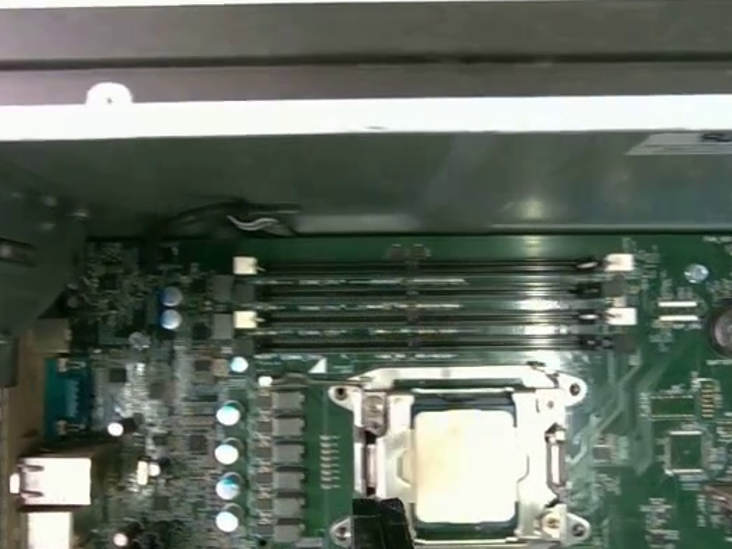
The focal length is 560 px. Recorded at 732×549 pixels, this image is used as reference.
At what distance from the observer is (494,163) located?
14.3cm

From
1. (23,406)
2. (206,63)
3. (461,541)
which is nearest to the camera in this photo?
(206,63)

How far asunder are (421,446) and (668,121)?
160 mm

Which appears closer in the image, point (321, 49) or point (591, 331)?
point (321, 49)

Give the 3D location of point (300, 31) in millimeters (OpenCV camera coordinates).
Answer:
(-9, -34, 78)

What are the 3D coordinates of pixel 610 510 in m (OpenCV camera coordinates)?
(0.099, 0.095, 0.224)

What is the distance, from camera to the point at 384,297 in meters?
0.225

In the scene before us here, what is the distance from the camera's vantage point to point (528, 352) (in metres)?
0.226

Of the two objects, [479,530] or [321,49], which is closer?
[321,49]

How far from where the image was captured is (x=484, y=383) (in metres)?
0.224

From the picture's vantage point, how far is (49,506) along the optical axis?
187 mm

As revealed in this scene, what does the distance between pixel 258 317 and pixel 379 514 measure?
0.102m

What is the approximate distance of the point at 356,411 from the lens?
219mm

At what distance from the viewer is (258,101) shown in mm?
78

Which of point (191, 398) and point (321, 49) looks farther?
point (191, 398)

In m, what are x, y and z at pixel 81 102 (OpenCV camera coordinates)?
(-0.040, -0.024, 0.077)

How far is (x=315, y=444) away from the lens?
0.219m

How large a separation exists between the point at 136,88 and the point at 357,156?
6.9 centimetres

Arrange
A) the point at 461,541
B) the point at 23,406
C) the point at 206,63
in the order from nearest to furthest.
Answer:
1. the point at 206,63
2. the point at 23,406
3. the point at 461,541

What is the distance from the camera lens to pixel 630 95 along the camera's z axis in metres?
0.082

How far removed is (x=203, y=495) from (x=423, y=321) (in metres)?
0.113

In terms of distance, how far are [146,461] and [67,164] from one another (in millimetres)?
132

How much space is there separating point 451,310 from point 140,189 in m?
0.127
